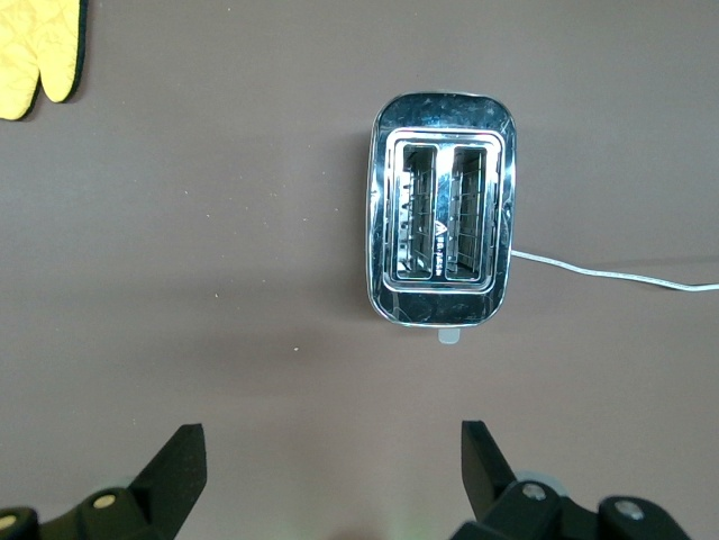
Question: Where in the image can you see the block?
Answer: Can't see any block.

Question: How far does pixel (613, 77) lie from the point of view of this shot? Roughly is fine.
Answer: 601 mm.

